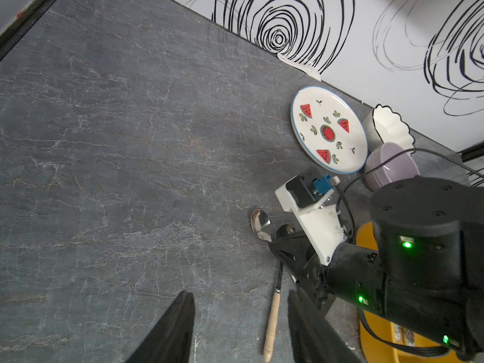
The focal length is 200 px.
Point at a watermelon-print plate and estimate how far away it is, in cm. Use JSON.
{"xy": [328, 129], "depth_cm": 45.5}
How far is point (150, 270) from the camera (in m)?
0.25
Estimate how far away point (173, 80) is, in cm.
35.8
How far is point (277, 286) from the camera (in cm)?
30.1
